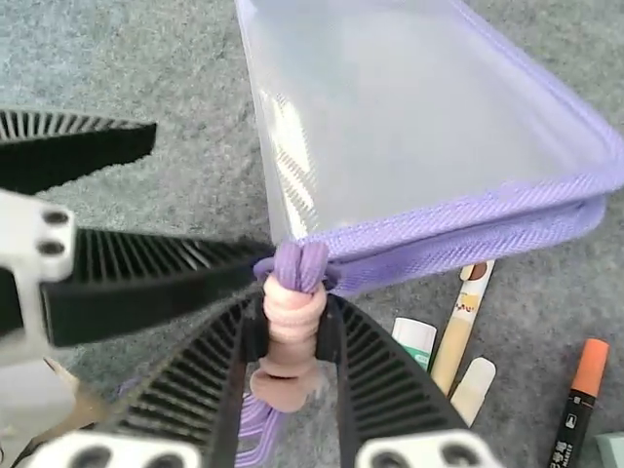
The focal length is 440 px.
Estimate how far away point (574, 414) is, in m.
0.199
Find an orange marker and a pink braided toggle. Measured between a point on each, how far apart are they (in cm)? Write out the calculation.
Orange marker: pixel (586, 385), depth ≈ 20.1 cm
Pink braided toggle: pixel (287, 375), depth ≈ 12.4 cm
Difference in the image plane ≈ 13.4 cm
Depth difference = 20.1 - 12.4 = 7.7 cm
Straight-line distance = √(difference in the image plane² + depth difference²) = √(13.4² + 7.7²) = 15.5 cm
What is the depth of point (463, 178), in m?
0.231
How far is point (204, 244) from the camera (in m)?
0.136
